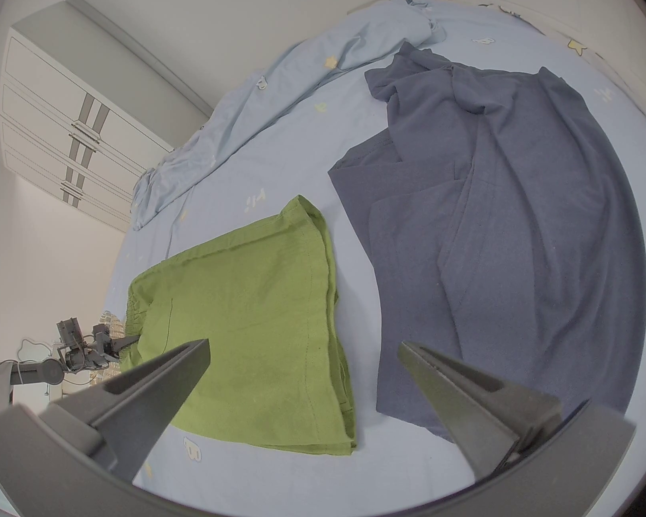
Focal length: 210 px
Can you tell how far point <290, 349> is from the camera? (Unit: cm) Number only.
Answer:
17.5
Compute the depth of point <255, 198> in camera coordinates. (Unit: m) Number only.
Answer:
0.328
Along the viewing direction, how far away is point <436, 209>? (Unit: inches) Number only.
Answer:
6.8
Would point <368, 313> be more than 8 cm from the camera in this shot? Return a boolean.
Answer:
true
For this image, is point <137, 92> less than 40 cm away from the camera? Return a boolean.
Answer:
false
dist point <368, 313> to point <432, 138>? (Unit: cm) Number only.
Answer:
19.5
